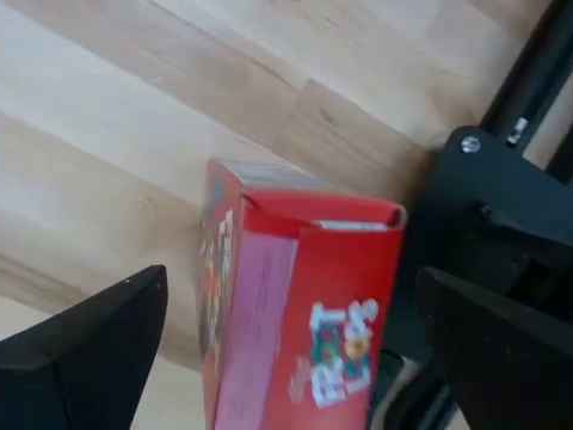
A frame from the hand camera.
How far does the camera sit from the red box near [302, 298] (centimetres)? 8.9 cm.
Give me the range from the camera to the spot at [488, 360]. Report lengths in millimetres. 79 mm.
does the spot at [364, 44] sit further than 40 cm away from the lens No.
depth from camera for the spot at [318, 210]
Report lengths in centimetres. 8.8 cm.
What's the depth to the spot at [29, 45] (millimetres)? 173 mm.
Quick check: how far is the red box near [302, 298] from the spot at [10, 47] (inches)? 7.3 in.
